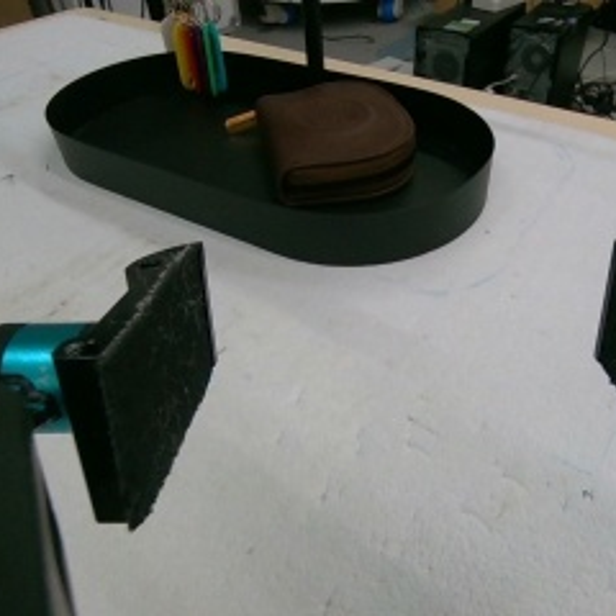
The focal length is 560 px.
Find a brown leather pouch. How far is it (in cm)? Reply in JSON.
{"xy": [337, 127], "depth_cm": 32.2}
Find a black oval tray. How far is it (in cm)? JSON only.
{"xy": [124, 160], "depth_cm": 30.3}
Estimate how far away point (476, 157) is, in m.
0.329
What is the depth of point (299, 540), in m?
0.174
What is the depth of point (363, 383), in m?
0.219
